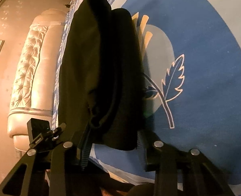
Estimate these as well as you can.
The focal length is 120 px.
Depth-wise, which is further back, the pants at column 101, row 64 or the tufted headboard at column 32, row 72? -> The tufted headboard
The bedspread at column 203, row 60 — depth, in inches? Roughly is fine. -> Roughly 3 inches
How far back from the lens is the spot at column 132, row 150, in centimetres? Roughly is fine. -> Roughly 13 centimetres
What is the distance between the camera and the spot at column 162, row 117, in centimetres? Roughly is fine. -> Roughly 10 centimetres
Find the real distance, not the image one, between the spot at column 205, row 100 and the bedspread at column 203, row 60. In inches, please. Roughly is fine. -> Roughly 1 inch
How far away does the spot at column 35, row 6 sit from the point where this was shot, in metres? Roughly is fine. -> Roughly 1.46 metres
